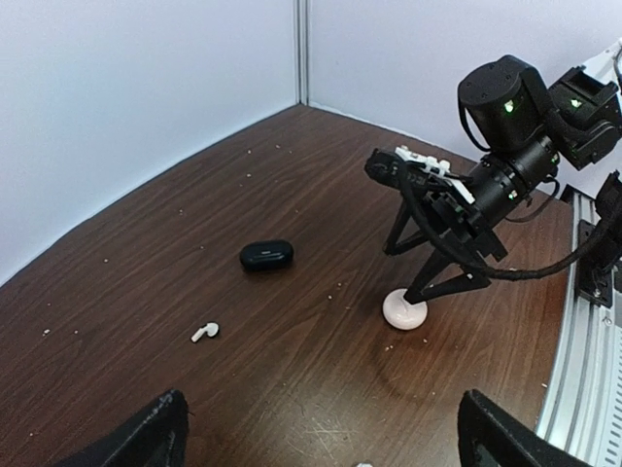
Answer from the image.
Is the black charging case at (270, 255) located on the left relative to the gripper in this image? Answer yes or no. yes
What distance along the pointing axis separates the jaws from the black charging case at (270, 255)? 29.0 cm
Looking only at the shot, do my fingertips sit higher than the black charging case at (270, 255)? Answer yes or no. no
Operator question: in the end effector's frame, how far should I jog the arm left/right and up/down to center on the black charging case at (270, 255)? left by 6.3 cm, down by 8.8 cm
